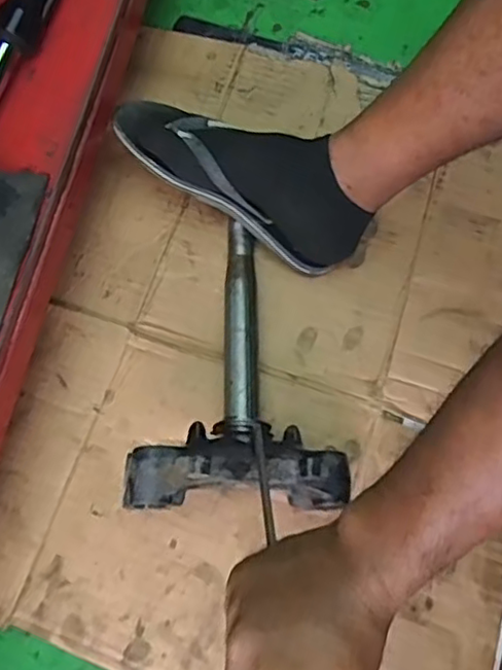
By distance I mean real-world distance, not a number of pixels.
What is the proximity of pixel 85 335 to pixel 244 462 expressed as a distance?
20.8 cm

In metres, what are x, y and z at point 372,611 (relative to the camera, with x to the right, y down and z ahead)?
(0.068, 0.148, 0.384)

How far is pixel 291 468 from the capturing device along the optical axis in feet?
1.77

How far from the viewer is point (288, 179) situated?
1.879ft

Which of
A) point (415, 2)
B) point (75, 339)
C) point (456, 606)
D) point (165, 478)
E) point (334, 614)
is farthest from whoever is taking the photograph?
point (415, 2)

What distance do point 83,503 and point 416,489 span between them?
33.8 cm

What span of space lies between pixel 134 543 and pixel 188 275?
24.3 cm

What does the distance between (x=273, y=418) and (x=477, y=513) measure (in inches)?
10.55

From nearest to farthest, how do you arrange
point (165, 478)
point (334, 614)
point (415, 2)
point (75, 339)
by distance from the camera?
point (334, 614), point (165, 478), point (75, 339), point (415, 2)

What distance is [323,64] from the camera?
2.228 feet

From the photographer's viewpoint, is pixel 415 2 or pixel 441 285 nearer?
pixel 441 285

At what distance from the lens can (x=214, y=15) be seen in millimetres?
720

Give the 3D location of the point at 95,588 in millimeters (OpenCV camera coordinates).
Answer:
(-130, 206, 590)

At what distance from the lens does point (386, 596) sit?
0.38 meters

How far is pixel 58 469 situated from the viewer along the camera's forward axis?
612 millimetres

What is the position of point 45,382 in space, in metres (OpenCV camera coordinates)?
(-0.193, 0.040, 0.628)

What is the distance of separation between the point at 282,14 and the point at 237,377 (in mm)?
443

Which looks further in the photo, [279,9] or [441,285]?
[279,9]

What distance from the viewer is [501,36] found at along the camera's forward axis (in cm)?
38.5

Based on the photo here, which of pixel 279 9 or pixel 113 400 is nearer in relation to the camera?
pixel 113 400

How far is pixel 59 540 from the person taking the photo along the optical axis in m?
0.60

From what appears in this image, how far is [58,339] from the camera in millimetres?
635

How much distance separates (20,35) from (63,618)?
500 millimetres
